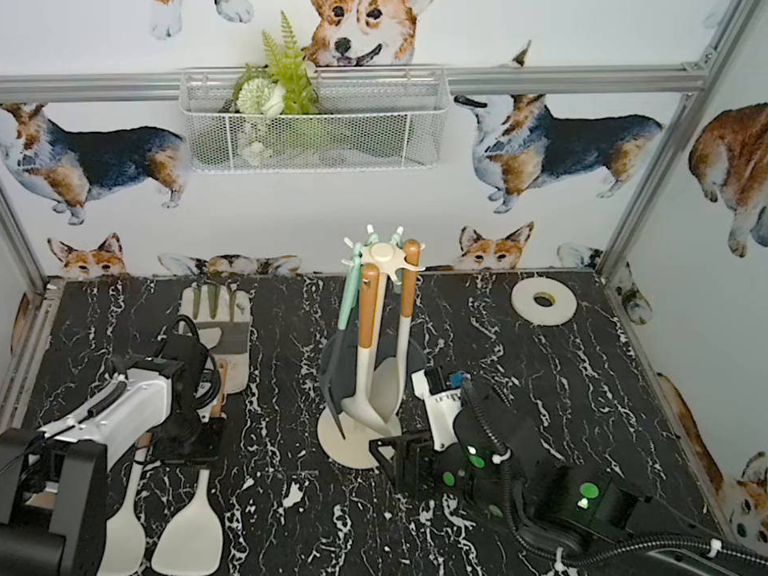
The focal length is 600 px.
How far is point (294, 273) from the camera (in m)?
1.266
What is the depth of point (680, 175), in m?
1.053
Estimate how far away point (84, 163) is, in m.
1.057
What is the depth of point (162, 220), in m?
1.151
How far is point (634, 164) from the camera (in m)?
1.089
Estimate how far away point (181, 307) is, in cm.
118.9
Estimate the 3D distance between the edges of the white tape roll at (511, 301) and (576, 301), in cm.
12.5
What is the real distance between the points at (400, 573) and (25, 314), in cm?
88.8
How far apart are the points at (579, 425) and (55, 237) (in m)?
1.032
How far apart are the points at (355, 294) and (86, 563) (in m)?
0.402
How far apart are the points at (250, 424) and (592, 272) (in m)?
0.787
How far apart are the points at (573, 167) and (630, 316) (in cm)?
34.4
